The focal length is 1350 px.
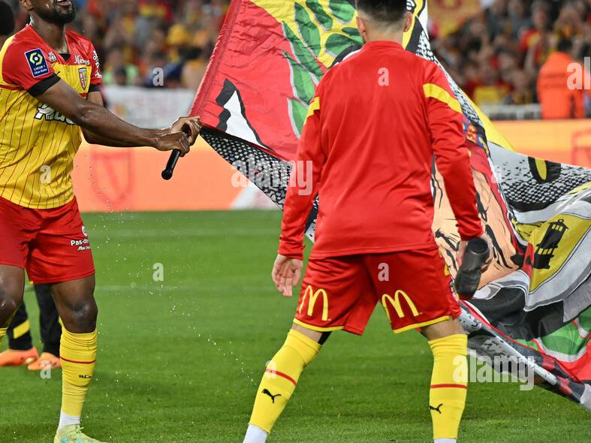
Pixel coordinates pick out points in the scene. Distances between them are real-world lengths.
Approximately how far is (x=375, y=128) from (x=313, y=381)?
3295 millimetres

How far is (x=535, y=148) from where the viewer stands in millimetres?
16704

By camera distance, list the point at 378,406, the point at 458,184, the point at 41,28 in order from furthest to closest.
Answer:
the point at 378,406 > the point at 41,28 > the point at 458,184

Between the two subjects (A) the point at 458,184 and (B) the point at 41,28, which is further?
(B) the point at 41,28

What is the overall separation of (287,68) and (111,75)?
14.0 m

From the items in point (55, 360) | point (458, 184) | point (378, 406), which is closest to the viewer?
point (458, 184)

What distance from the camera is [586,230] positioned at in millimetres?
7256

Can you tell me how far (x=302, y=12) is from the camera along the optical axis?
7.32 metres

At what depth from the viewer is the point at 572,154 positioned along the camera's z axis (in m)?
16.6

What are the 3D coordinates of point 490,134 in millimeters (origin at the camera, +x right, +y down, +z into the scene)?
(1070, -480, 7426)

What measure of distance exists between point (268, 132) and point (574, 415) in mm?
2128

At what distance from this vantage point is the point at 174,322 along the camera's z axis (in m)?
10.9

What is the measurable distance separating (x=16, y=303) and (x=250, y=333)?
3973 mm

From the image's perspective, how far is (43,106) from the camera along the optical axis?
617 cm

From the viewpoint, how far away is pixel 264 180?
22.9ft

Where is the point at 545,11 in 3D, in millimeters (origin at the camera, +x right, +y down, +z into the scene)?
(3611, -3031, 19557)

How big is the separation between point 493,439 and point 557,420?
59cm

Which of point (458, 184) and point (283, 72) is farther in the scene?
point (283, 72)

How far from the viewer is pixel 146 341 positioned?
10037 millimetres

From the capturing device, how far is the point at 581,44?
1905cm

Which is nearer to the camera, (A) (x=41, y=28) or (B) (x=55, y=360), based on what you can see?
(A) (x=41, y=28)

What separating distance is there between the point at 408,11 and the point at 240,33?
1.29 meters

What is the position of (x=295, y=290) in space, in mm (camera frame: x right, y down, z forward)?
(0, 636, 12383)
